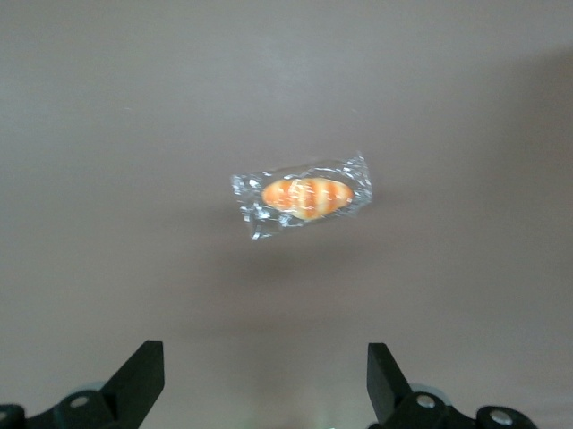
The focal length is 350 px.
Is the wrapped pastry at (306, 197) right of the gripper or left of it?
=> right
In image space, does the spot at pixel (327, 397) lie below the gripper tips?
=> yes
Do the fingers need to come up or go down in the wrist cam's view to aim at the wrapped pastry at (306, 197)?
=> up
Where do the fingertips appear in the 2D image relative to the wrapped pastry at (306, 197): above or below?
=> below
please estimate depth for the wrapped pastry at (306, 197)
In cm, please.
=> 52.8
